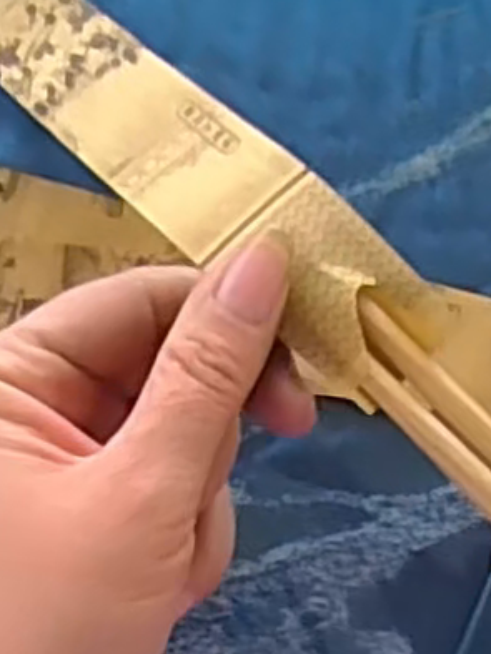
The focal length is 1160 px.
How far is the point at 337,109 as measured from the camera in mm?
316

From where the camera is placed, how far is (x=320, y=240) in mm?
233

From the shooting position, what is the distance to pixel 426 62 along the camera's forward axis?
1.052ft

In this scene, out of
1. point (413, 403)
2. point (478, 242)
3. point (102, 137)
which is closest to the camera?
point (413, 403)

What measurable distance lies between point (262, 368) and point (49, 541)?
0.056 meters

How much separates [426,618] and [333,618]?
0.075ft

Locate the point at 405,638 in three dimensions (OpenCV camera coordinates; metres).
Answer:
(0.039, 0.076, 0.283)

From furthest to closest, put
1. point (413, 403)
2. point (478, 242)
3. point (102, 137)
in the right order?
point (478, 242) > point (102, 137) > point (413, 403)

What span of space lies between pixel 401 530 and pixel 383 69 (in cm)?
12.3

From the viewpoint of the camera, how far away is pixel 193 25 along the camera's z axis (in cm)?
31.9

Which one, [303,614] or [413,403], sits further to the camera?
[303,614]

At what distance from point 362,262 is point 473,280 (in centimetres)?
8.2

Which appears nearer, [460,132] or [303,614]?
[303,614]

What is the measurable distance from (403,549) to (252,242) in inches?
3.93

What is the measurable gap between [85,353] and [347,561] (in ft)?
0.314

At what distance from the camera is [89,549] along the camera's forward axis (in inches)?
8.01

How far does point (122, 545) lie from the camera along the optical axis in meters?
0.205

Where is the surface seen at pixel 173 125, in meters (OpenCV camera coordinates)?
(-0.016, -0.045, 0.263)

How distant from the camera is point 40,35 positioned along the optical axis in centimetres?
29.2

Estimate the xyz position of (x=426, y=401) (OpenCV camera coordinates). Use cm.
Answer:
(3.5, 1.5, 23.0)

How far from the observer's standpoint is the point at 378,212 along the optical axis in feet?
1.015

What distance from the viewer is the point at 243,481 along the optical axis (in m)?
0.289
